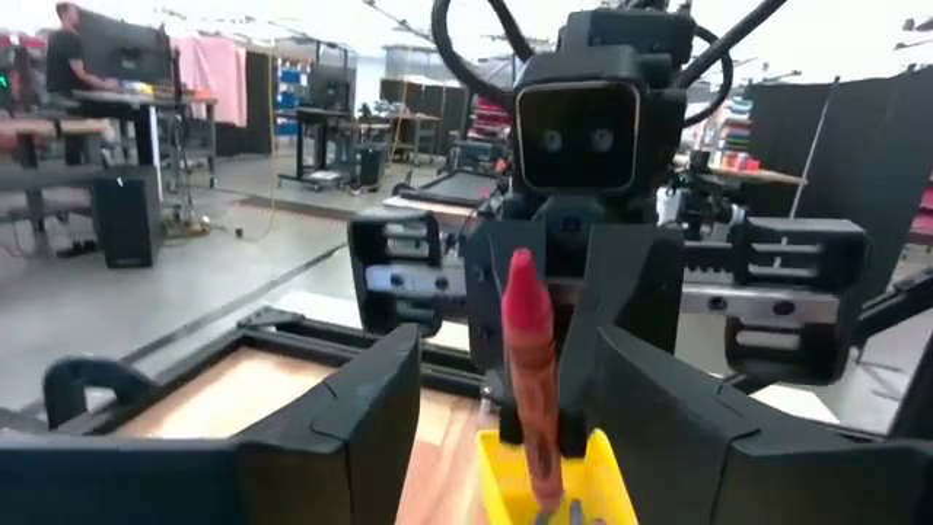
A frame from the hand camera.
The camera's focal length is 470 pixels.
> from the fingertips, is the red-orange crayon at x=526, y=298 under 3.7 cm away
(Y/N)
Y
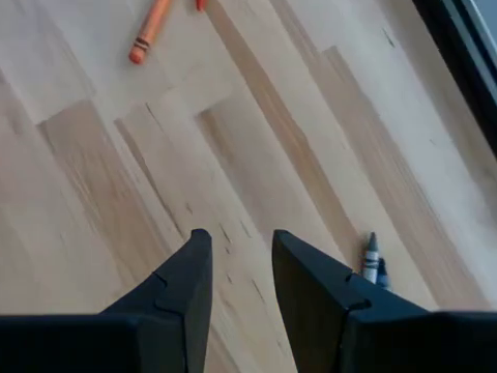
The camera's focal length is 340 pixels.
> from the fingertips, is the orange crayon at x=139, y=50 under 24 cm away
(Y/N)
Y
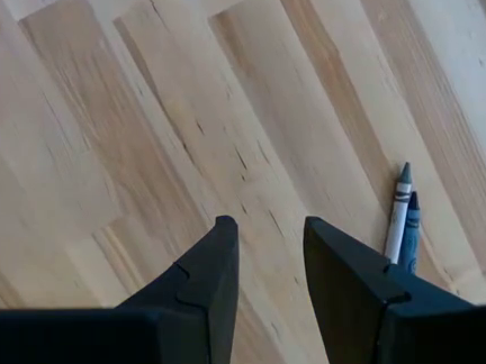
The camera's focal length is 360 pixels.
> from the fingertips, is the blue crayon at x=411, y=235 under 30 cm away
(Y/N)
Y
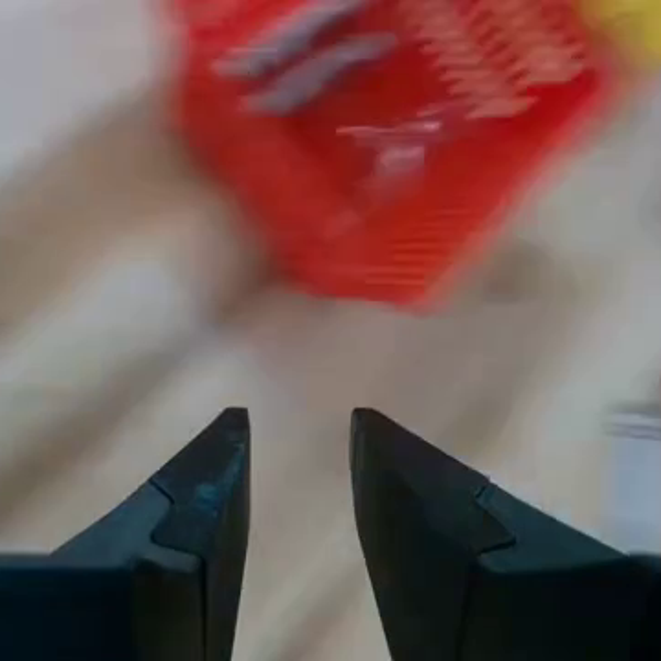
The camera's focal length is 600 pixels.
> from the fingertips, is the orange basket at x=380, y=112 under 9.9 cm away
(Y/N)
N
